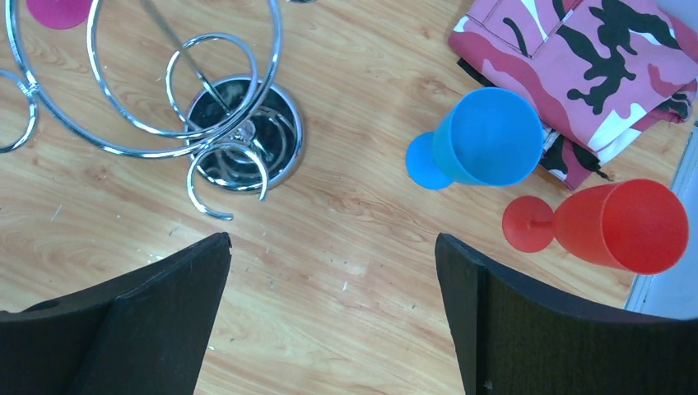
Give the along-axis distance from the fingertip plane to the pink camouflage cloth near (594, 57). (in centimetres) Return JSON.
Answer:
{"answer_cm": 30}
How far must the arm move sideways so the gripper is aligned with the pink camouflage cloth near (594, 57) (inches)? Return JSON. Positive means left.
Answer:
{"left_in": -11}
